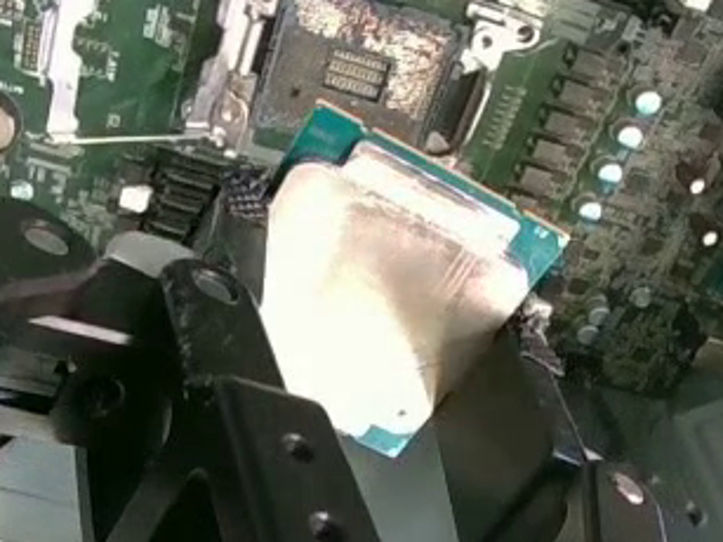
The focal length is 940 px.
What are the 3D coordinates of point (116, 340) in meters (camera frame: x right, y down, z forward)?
(-0.027, 0.008, 0.103)

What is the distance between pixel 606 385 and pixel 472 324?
24.1cm

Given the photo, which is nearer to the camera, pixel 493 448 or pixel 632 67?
pixel 493 448

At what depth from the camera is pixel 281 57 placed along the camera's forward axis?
301mm

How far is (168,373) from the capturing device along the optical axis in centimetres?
10.3

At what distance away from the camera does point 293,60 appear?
302 millimetres

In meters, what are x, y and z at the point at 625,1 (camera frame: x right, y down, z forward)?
(0.081, -0.082, 0.299)

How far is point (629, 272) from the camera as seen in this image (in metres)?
0.350

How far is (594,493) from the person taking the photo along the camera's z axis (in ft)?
0.378

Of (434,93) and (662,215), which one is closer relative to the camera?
(434,93)

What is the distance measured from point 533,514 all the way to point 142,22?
8.92 inches

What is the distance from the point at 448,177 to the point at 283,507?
0.249ft

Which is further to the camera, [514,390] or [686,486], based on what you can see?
[686,486]

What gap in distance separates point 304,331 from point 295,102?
6.77 inches

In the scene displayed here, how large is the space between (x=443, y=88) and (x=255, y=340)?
217 mm

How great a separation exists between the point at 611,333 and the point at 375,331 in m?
0.233

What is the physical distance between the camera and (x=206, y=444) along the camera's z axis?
87 millimetres

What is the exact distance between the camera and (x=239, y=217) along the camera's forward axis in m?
0.135

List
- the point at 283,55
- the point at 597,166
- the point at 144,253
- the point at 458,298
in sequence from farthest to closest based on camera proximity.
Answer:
1. the point at 597,166
2. the point at 283,55
3. the point at 458,298
4. the point at 144,253

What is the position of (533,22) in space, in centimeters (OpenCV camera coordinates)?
(5.3, -7.7, 30.3)

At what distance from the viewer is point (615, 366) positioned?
372 mm

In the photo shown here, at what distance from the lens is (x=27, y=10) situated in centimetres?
29.5

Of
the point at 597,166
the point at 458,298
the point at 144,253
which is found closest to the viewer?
the point at 144,253
